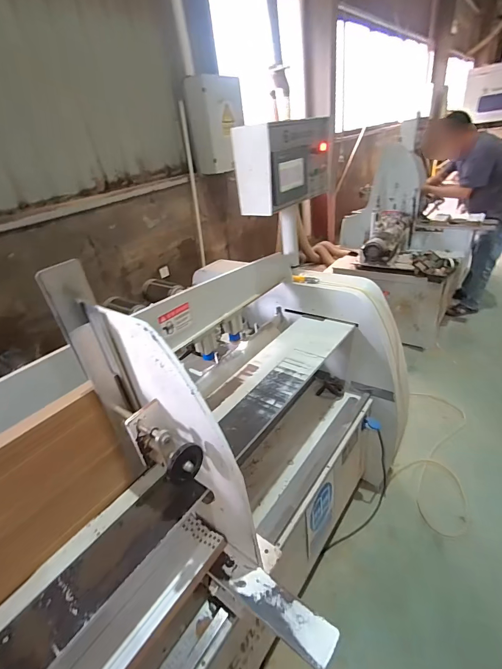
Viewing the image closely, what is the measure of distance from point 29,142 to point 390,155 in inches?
90.13

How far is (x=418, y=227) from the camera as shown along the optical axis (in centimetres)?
235.9

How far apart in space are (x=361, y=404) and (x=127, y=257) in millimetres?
1929

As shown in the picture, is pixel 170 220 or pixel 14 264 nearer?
pixel 14 264

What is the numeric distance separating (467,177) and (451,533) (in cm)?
217.4

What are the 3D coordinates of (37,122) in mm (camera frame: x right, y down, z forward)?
(-1314, -1306, 2056)

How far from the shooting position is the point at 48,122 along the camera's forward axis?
206.0cm

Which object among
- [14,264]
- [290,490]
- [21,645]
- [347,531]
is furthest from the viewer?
[14,264]

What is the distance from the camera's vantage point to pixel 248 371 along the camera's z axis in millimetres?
1093

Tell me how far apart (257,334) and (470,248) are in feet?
6.376

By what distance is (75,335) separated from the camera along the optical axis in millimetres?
626

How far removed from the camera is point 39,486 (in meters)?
0.623

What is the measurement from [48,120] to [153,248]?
0.972 m

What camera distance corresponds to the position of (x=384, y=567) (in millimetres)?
1276

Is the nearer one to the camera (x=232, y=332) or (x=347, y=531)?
(x=232, y=332)

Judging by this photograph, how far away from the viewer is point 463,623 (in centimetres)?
112.8

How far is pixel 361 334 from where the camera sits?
4.037 ft

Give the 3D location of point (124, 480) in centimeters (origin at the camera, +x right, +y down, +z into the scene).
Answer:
(-28.7, 33.0, 75.6)

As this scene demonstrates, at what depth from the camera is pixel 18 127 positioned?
1.969m

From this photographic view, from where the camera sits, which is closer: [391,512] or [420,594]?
[420,594]

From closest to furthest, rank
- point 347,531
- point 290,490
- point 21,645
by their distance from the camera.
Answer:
1. point 21,645
2. point 290,490
3. point 347,531

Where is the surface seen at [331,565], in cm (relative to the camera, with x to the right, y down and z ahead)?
(30.3, 86.7, 125.4)

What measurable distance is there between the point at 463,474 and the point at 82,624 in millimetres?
1727
